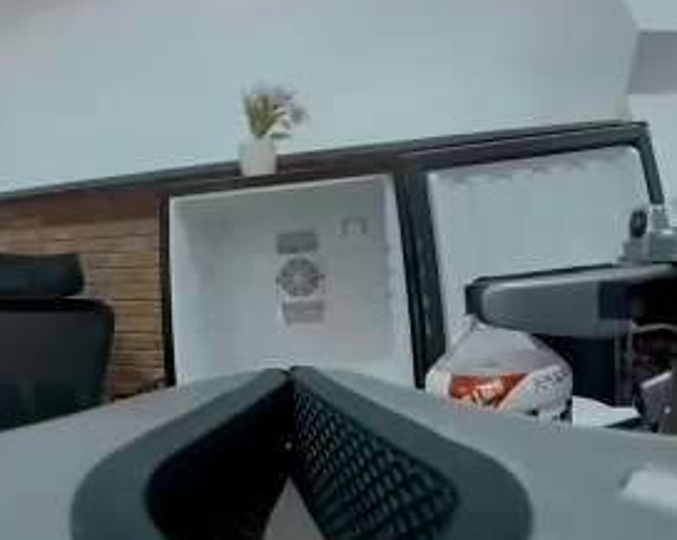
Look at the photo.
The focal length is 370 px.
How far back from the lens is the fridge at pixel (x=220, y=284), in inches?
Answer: 32
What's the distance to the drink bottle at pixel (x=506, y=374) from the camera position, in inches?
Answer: 8
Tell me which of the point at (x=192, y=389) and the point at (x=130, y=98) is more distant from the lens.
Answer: point at (x=130, y=98)
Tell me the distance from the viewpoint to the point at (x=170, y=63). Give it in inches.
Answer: 45
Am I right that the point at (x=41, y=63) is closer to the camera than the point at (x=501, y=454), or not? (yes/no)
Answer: no
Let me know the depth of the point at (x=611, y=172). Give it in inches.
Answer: 20
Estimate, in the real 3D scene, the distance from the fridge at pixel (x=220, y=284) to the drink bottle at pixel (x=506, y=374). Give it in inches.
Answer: 27
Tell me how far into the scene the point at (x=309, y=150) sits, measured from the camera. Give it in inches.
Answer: 44
